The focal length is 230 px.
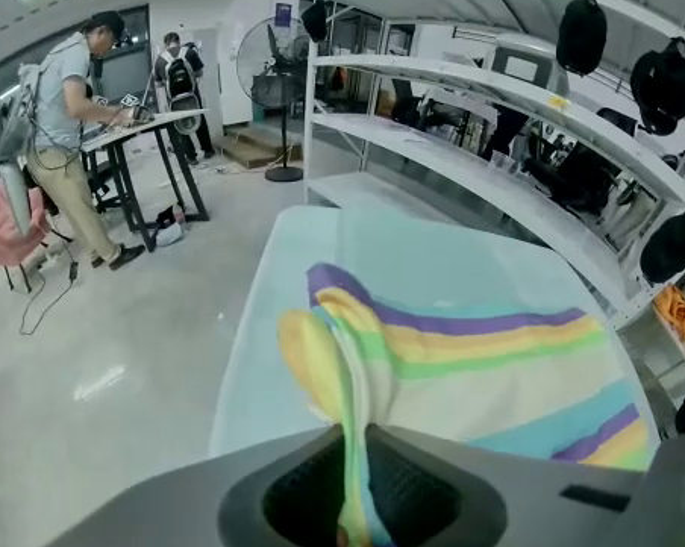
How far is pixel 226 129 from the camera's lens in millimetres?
3502

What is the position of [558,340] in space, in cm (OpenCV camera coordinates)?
(25.7, 6.8, 20.0)

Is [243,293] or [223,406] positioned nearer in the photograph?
[223,406]

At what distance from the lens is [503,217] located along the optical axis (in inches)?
61.74

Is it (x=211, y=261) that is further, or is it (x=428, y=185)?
(x=428, y=185)

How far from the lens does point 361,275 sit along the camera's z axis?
0.931 feet

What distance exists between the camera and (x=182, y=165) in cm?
129.6

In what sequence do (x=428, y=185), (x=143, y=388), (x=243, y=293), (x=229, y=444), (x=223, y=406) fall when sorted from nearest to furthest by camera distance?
(x=229, y=444), (x=223, y=406), (x=143, y=388), (x=243, y=293), (x=428, y=185)

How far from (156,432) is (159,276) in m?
0.895

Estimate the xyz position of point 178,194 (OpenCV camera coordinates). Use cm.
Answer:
(-134.7, -69.8, 167.2)

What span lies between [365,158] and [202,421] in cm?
221.0

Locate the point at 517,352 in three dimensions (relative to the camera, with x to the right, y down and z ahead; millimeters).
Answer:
(179, 74, 188)

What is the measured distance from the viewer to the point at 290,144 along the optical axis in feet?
8.689

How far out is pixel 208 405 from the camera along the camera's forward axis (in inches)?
27.51

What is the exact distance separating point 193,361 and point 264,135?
3.216 metres

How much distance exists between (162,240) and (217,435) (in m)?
1.692

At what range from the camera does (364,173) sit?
6.618 feet

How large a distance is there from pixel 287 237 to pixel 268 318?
14.3 cm

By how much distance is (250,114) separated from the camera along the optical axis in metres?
3.576

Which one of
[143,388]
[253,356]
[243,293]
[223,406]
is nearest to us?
[223,406]

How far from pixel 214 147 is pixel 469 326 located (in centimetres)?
399.2

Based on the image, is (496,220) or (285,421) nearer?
(285,421)

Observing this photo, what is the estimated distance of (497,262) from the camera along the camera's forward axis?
0.351 metres
